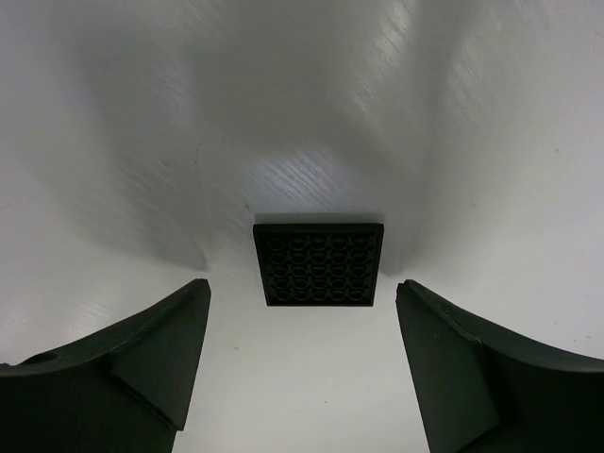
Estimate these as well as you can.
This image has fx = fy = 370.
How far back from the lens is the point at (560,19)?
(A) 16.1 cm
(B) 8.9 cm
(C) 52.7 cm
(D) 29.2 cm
B
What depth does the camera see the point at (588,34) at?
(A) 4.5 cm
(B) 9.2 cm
B
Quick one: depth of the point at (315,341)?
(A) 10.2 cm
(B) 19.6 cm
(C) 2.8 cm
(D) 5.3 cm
B
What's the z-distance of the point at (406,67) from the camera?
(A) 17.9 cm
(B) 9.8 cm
B
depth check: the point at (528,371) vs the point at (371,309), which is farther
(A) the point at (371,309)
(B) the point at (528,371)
A
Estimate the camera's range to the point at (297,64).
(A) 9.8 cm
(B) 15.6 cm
A
